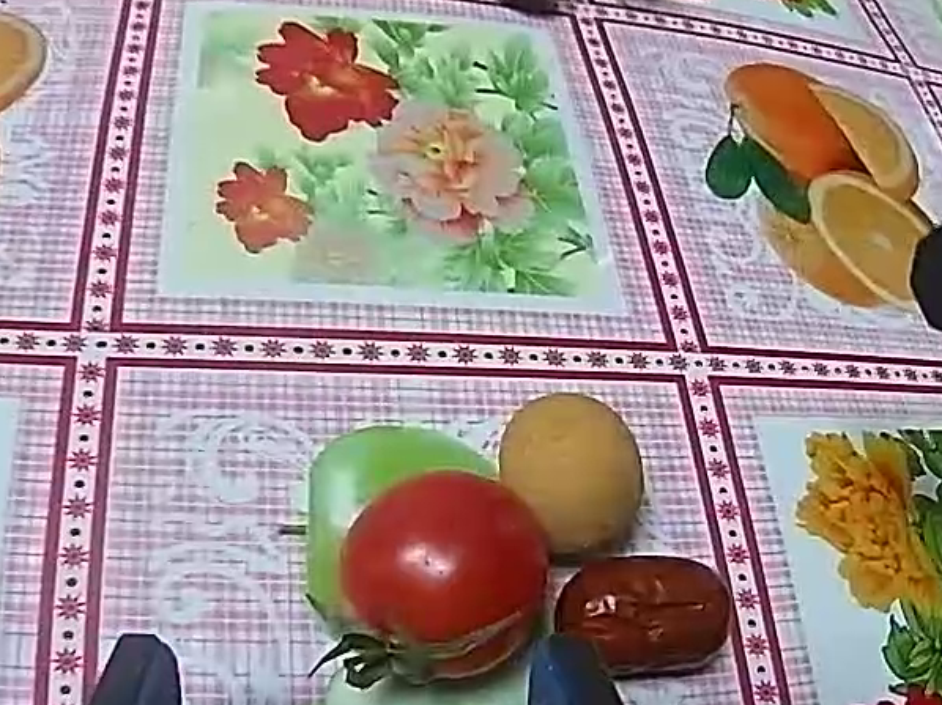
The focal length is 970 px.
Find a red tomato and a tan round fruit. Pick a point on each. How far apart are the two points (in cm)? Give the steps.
Red tomato: pixel (445, 573), depth ≈ 14.0 cm
Tan round fruit: pixel (571, 474), depth ≈ 15.8 cm
Difference in the image plane ≈ 2.6 cm
Depth difference = 15.8 - 14.0 = 1.8 cm
Straight-line distance = √(difference in the image plane² + depth difference²) = √(2.6² + 1.8²) = 3.2 cm
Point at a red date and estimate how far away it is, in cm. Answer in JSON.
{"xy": [646, 616], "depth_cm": 15.2}
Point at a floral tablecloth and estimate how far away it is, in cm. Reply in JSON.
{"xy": [402, 164], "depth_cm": 21.6}
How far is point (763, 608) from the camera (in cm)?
17.1
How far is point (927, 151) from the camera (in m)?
0.252
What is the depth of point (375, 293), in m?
0.196
